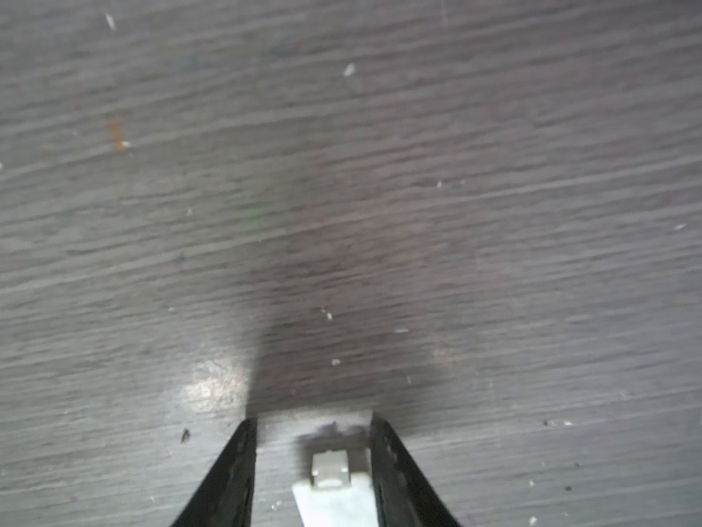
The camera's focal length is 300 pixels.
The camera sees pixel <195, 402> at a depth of 8.8 cm.
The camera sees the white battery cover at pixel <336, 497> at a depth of 9.9 cm.
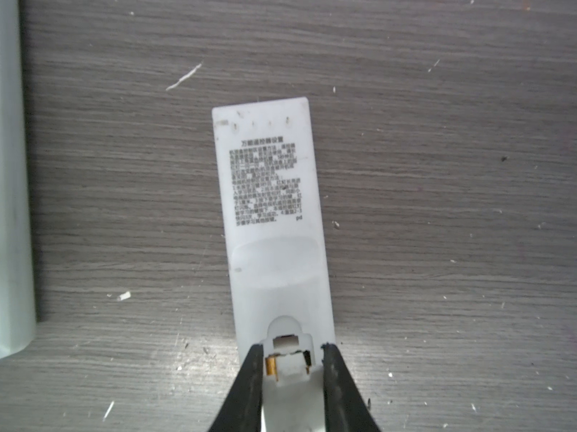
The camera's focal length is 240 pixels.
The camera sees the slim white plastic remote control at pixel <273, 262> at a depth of 11.5 cm.
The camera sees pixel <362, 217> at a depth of 13.5 cm.
